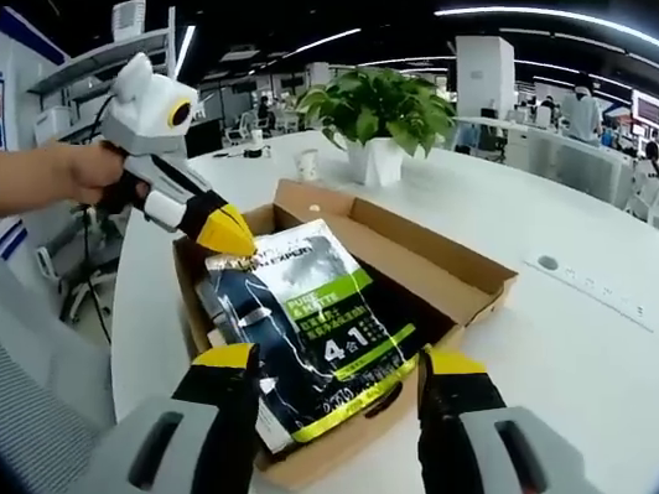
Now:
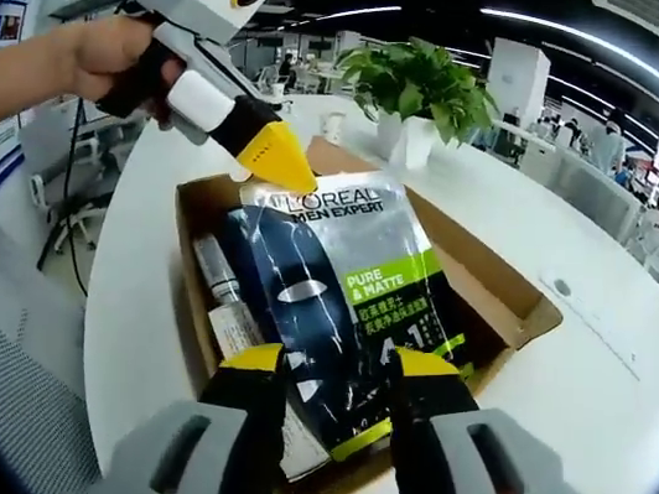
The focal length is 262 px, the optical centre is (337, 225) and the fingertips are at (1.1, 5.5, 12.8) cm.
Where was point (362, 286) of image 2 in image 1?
[301, 306]
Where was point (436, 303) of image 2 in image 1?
[372, 308]
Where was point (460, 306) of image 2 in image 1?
[410, 297]
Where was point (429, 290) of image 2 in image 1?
[364, 299]
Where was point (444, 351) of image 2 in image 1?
[390, 345]
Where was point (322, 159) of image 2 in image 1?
[291, 198]
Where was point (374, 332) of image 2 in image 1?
[316, 337]
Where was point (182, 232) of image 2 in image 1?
[182, 279]
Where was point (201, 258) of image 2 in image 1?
[201, 297]
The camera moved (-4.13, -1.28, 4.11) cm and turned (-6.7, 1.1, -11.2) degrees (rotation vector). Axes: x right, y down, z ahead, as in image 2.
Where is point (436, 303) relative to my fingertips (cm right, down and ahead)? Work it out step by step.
Same point in image 1: (372, 308)
Lens distortion: too large to triangulate
Estimated depth ≈ 15.5 cm
Right of the camera ≈ 6.4 cm
Down from the camera ≈ 5.0 cm
Offset = (right, down, depth) − fingertips = (6.4, 5.0, 15.5) − (1.1, 5.5, 12.8) = (5.3, -0.5, 2.7) cm
Is that point where the fingertips would close? no
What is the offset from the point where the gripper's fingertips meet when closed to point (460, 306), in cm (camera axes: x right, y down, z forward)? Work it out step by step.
Same point in image 1: (410, 297)
Lens distortion: too large to triangulate
Estimated depth ≈ 15.9 cm
Right of the camera ≈ 8.4 cm
Down from the camera ≈ 5.5 cm
Offset = (right, down, depth) − fingertips = (8.4, 5.5, 15.9) − (1.1, 5.5, 12.8) = (7.3, 0.0, 3.1) cm
Is that point where the fingertips would close? no
